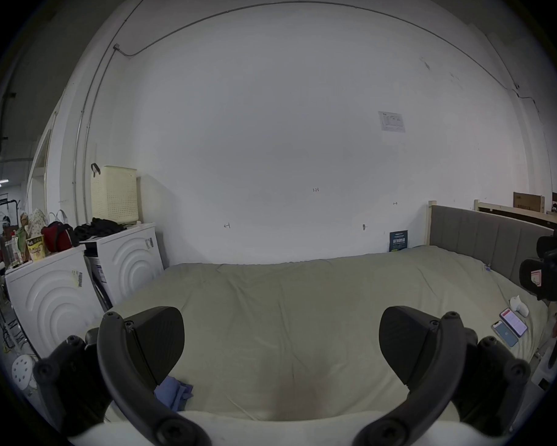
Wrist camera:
Input: Next, the distance between the surface at (144, 178) and the surface at (307, 127).
(A) 211.3 cm (B) 143.1 cm (C) 96.9 cm (D) 65.6 cm
Output: B
Input: In the actual world, the surface at (260, 151) is how far from the surface at (343, 192)?
(A) 63.5 cm (B) 38.5 cm
Output: A
Input: Could you tell me how far apart the surface at (308, 154) and the surface at (265, 262) really are?
(A) 164.2 cm (B) 81.9 cm
Output: B
